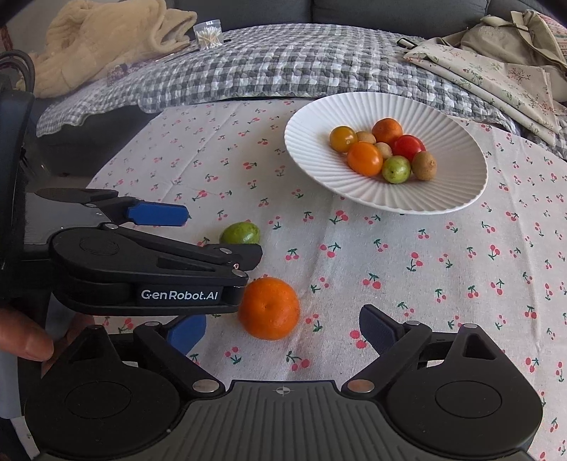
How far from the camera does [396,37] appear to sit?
1.682 ft

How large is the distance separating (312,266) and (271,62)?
0.38 metres

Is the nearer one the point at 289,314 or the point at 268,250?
the point at 289,314

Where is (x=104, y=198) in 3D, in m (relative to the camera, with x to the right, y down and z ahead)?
(-0.128, -0.034, 0.154)

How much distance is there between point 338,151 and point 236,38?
0.64m

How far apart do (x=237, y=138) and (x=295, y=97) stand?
133 millimetres

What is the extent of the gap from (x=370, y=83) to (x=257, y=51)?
0.753 ft

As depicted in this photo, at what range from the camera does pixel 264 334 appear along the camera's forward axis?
164 mm

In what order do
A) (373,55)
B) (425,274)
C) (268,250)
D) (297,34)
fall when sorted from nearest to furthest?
1. (425,274)
2. (268,250)
3. (373,55)
4. (297,34)

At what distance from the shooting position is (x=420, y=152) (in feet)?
0.72

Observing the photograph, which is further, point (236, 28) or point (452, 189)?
point (236, 28)

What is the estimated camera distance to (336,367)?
16.2 centimetres

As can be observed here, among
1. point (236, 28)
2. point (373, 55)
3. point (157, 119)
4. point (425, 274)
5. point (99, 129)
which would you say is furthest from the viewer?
point (236, 28)

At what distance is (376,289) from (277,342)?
83mm

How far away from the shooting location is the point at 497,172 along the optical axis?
0.25m

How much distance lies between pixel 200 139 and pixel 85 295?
0.33 meters

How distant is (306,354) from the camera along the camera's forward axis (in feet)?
0.56

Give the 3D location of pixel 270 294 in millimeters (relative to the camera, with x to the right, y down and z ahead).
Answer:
(-9, 30, 164)

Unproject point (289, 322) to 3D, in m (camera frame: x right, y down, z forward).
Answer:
(0.003, 0.049, 0.164)

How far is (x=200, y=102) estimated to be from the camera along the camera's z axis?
17.11 inches

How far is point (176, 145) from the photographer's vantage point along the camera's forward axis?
356mm

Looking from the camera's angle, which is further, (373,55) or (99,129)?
(99,129)

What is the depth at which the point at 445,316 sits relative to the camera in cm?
16.7
